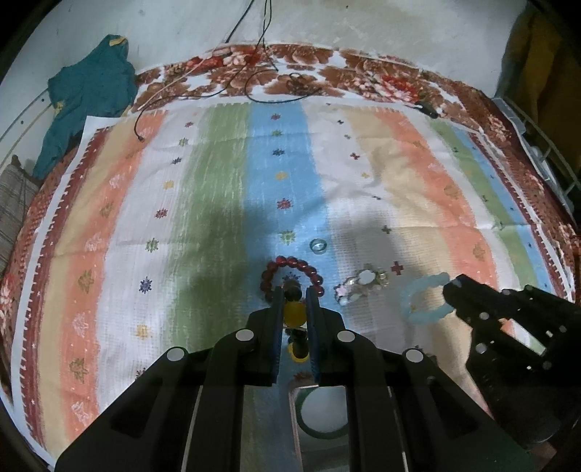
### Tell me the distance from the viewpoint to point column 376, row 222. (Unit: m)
0.306

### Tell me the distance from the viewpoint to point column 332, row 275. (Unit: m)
0.266

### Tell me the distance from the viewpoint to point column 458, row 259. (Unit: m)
0.287

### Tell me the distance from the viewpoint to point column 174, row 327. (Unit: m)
0.215

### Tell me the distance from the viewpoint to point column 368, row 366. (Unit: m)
0.060

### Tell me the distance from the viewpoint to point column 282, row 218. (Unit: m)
0.303

